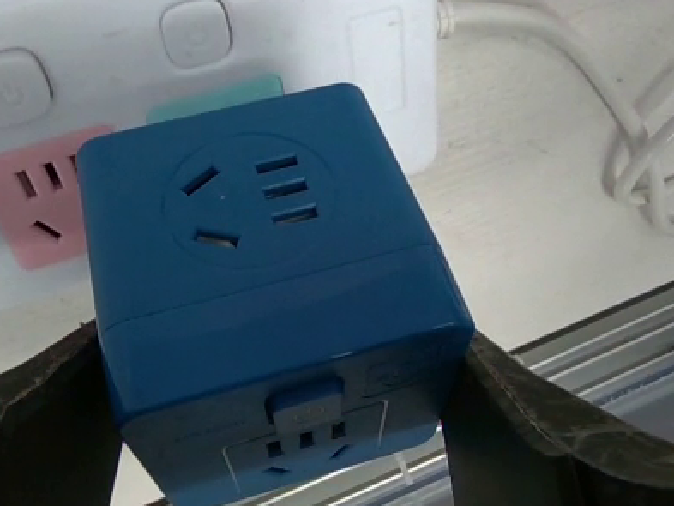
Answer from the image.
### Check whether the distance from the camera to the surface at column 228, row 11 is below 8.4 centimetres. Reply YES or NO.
NO

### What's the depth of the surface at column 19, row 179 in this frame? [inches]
6.1 inches

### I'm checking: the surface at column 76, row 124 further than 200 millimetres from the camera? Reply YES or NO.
NO

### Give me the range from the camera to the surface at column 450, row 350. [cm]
11.5 centimetres

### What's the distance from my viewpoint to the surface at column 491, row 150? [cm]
24.6 centimetres

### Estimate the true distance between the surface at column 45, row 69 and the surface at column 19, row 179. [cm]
2.8 centimetres

